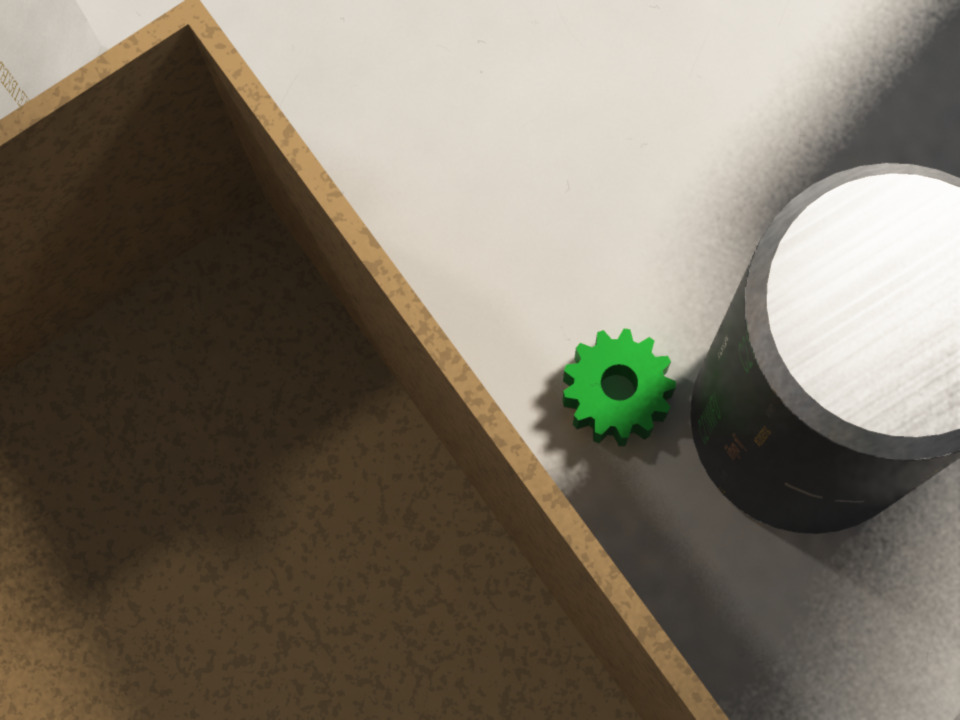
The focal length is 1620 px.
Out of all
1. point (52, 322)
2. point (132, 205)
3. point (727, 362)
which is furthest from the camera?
point (52, 322)

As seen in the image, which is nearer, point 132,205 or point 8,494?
point 132,205

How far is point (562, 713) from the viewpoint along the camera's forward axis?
17.39 inches

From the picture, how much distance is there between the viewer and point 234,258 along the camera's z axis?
0.475m

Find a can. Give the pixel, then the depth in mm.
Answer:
[839,353], 342 mm

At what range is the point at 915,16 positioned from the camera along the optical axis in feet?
1.615

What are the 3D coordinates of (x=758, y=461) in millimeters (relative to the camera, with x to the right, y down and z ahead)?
(68, 25, 396)

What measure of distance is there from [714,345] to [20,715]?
0.214 metres

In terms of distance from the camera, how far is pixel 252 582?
0.452 metres

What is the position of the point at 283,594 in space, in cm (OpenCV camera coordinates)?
(-5.5, 6.5, 45.1)

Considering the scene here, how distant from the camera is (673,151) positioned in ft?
1.586

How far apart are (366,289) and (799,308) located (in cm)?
10.1

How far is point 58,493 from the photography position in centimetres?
45.9

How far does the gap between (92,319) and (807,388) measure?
0.224 m

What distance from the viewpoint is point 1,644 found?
450mm

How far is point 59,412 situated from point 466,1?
0.173m

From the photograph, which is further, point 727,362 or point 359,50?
point 359,50

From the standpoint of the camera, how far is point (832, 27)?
1.614ft
